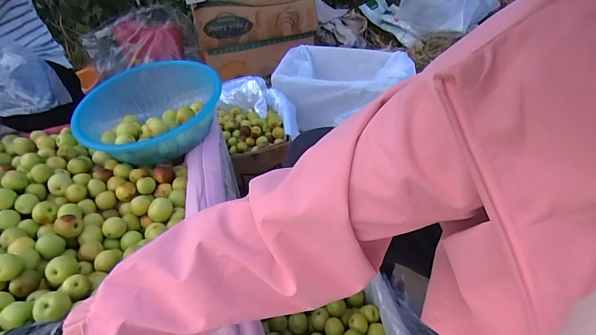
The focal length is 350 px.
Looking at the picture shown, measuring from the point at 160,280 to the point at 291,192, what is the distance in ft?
0.440

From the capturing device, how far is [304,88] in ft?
4.071

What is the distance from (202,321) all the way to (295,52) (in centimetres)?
123.8

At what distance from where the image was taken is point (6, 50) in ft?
2.686

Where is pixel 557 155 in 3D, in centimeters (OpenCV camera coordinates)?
(10.5, -0.5, 14.5)

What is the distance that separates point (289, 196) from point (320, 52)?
1.234m

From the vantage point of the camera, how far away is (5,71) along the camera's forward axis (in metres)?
0.800

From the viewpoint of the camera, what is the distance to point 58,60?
1.165 metres

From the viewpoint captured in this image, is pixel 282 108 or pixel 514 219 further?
pixel 282 108

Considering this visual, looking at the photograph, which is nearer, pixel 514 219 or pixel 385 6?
pixel 514 219

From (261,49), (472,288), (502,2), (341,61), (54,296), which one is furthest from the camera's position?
(502,2)

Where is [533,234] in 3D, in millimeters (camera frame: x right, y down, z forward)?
(104, 29, 158)

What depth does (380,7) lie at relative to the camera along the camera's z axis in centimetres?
224.8

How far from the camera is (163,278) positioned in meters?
0.297

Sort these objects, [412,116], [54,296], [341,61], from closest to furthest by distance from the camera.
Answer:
[412,116] < [54,296] < [341,61]

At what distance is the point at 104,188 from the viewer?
607 millimetres

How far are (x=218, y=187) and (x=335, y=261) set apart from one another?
36.1cm

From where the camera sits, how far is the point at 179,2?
209.6 centimetres

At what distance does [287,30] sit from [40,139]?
47.94 inches

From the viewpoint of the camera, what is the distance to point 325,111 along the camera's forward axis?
49.62 inches

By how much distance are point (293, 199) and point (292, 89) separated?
1017mm

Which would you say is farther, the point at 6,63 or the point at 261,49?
the point at 261,49

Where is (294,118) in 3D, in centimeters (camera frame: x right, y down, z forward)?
(-1.3, -16.1, 115.7)
